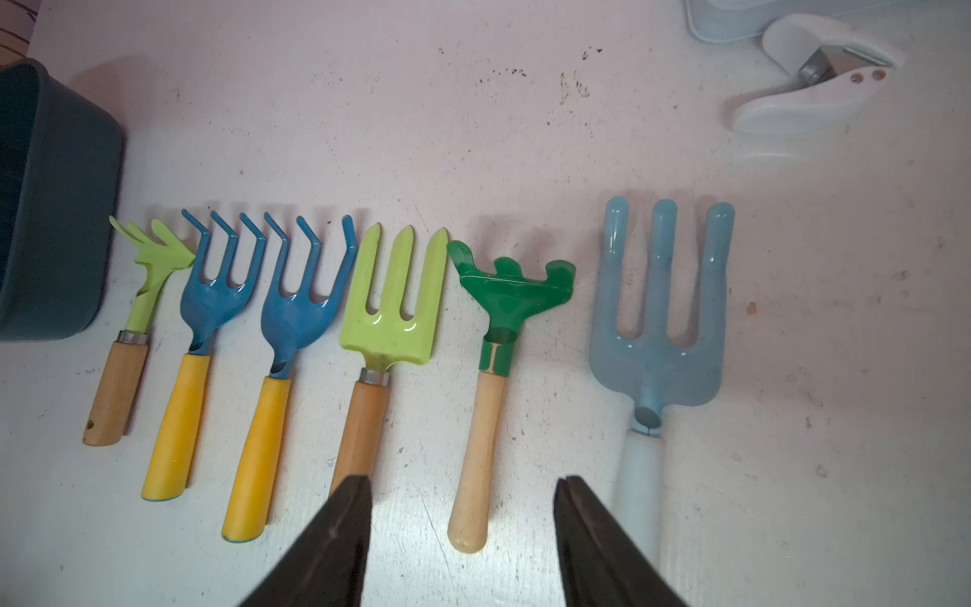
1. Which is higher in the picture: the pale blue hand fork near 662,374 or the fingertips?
The pale blue hand fork near 662,374 is higher in the picture.
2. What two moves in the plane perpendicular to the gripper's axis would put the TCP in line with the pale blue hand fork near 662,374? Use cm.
The in-plane displacement from the gripper axis to the pale blue hand fork near 662,374 amounts to 10.0 centimetres right and 2.4 centimetres down.
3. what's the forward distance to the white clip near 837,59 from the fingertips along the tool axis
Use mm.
147 millimetres.
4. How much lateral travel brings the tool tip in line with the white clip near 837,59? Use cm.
Estimate: 18.6 centimetres right.
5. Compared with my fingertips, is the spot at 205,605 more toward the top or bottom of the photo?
The spot at 205,605 is nearer the bottom of the photo than the fingertips.
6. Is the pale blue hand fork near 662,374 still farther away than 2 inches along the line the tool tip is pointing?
Yes.
